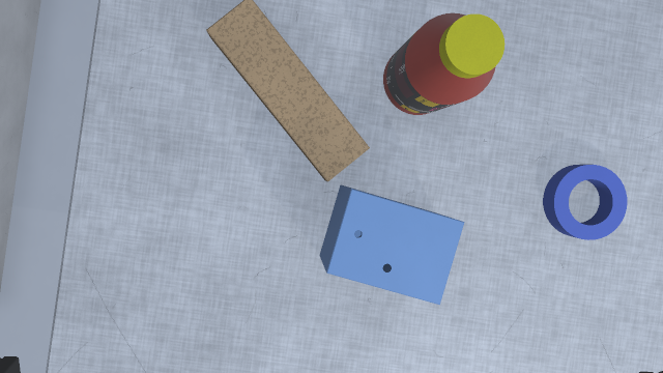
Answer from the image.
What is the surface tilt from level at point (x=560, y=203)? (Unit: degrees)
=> 0
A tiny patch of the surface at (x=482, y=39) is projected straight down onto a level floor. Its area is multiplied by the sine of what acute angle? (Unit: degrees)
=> 90
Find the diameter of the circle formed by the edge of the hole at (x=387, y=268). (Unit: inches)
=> 0.2
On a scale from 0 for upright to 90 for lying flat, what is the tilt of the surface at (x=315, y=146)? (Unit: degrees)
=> 90
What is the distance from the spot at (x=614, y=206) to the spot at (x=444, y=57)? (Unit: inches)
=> 8.0
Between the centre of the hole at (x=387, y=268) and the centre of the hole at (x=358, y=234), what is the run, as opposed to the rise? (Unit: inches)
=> 1.1
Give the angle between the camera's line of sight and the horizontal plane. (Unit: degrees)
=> 85
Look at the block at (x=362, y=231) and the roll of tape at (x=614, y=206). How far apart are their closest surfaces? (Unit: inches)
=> 3.1
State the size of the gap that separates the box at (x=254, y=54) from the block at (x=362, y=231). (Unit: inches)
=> 0.3
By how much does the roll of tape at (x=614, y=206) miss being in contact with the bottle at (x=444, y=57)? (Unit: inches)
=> 3.7
